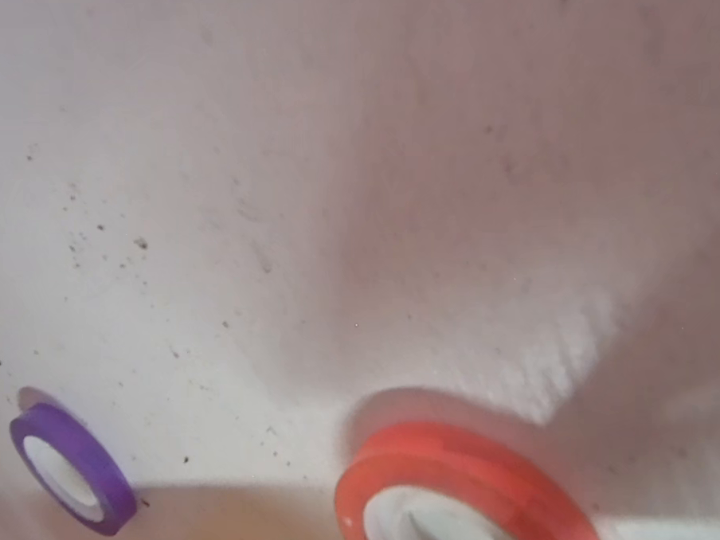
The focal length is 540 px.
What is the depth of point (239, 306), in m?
0.11
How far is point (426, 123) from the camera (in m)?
0.07
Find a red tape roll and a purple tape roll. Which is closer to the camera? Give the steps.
Red tape roll: pixel (412, 458), depth ≈ 10.0 cm
Purple tape roll: pixel (61, 434), depth ≈ 19.0 cm
Compare the depths: 10.0 < 19.0
Answer: red tape roll
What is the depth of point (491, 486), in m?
0.09
